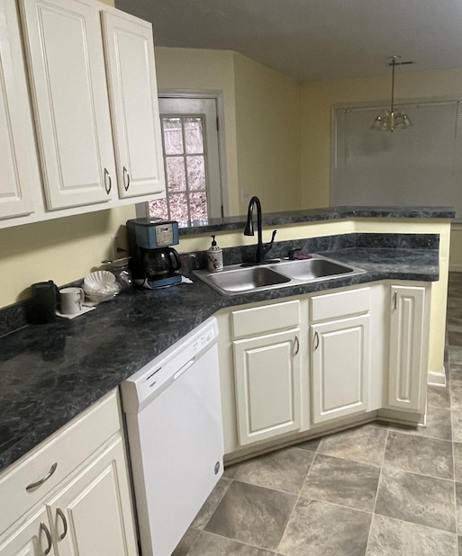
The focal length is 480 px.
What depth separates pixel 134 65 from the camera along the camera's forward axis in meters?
2.04

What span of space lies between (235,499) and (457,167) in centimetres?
499

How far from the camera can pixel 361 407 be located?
2611 mm

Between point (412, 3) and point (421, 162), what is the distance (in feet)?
9.94

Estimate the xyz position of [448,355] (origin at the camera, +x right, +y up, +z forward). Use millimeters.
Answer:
(1631, -583, 3544)

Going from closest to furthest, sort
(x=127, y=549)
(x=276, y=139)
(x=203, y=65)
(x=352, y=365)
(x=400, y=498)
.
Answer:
(x=127, y=549)
(x=400, y=498)
(x=352, y=365)
(x=203, y=65)
(x=276, y=139)

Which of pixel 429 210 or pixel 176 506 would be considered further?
pixel 429 210

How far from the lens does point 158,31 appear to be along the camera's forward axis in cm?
356

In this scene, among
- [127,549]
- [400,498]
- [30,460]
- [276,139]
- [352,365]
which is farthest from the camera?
[276,139]

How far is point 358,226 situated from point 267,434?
144 centimetres

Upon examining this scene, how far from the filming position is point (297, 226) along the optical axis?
291 centimetres

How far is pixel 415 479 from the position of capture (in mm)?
2225

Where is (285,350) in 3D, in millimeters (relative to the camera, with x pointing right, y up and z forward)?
(269, -355, 2342)

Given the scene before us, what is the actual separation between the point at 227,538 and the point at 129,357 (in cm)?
96

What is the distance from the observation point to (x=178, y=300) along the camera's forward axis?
2130 millimetres

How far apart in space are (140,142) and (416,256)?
5.44 feet

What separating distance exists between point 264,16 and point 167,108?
1.22 metres

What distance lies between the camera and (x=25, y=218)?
1602 millimetres

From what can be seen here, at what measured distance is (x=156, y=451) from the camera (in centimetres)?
161

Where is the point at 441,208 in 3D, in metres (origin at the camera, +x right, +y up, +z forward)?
(1.32, 0.44, 3.01)

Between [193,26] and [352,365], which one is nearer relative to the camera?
[352,365]

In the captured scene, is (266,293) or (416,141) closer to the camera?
(266,293)

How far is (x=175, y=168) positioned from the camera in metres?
4.29
